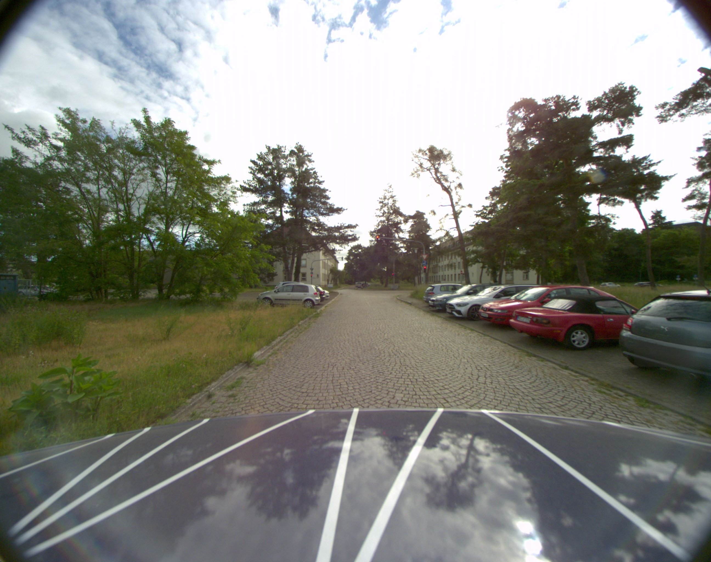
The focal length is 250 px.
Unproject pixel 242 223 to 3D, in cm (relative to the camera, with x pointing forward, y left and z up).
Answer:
(1223, 561, 293)

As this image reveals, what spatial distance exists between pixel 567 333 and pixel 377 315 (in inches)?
296

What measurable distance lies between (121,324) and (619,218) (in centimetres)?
11826

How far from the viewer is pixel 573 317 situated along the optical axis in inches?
232

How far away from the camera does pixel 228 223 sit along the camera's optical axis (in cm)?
1199

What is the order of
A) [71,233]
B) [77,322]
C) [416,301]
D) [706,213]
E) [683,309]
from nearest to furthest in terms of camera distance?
[683,309], [77,322], [71,233], [416,301], [706,213]

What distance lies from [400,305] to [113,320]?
15.0 meters

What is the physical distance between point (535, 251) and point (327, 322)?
43.0 feet

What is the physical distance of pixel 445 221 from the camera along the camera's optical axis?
115 feet

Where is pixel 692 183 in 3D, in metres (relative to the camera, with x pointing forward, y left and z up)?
(37.36, -50.21, 14.94)

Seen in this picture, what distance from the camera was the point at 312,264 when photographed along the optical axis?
209 feet

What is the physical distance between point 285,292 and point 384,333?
9.76 metres

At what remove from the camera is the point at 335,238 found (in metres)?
34.3

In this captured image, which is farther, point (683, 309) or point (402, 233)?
point (402, 233)

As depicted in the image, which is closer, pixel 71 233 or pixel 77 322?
pixel 77 322

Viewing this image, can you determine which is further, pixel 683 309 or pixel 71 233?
pixel 71 233

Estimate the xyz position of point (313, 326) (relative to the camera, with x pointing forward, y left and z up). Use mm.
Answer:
(9825, 1711, -1686)

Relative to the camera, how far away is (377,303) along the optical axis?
19593 millimetres

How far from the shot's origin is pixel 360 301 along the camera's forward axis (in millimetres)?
21383

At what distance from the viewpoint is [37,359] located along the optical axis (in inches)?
205

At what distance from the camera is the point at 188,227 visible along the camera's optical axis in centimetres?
1403

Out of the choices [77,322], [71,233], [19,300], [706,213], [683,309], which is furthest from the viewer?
[706,213]

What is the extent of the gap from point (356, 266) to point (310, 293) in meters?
57.3
